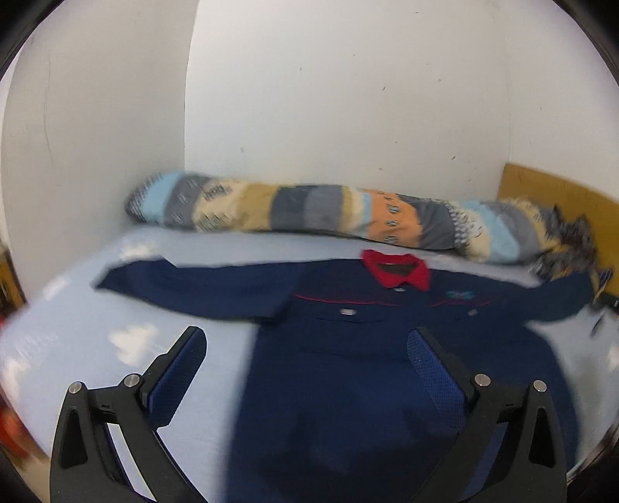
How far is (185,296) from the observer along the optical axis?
1.458 ft

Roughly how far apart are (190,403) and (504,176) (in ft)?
5.886

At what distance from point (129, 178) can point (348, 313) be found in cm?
100.3

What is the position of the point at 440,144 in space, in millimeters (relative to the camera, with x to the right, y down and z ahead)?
(747, -650, 1080)

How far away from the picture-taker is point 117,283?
0.454 metres

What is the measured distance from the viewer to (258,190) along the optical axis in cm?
80.1

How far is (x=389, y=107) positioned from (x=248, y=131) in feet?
2.536

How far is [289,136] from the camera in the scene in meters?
1.147

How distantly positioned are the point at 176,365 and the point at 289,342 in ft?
0.944

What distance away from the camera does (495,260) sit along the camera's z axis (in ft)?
2.169

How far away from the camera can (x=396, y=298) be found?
1.486 feet

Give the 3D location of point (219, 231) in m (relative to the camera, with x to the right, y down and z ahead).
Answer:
(-0.314, -0.105, 0.812)

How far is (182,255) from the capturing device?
634mm

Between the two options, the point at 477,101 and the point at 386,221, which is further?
the point at 477,101

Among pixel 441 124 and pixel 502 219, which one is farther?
pixel 441 124

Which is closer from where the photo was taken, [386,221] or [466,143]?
[386,221]

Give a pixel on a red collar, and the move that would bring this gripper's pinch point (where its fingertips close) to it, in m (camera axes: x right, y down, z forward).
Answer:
[396,271], offset (0.227, -0.008, 0.450)

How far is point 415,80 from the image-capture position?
923 mm

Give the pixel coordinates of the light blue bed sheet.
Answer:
(96,348)
